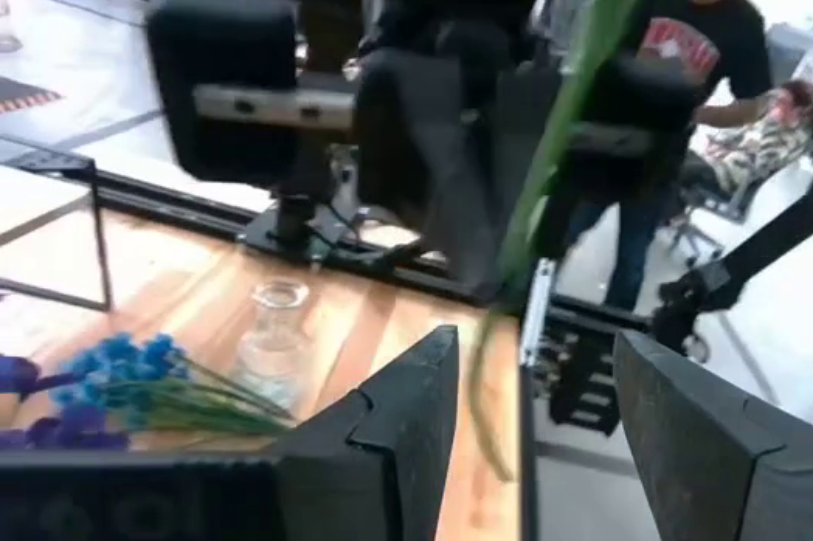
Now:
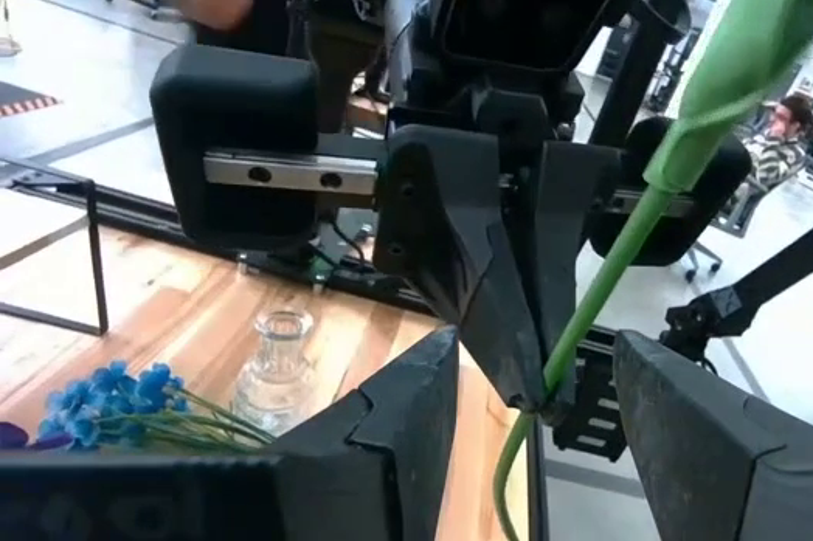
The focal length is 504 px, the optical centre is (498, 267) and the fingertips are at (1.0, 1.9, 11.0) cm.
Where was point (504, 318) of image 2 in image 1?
[466, 219]
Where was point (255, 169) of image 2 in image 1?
[240, 101]
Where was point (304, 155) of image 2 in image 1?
[285, 89]
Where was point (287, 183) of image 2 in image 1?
[270, 115]
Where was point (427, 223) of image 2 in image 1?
[398, 151]
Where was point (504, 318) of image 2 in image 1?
[466, 219]
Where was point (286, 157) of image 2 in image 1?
[268, 90]
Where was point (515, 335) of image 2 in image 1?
[475, 233]
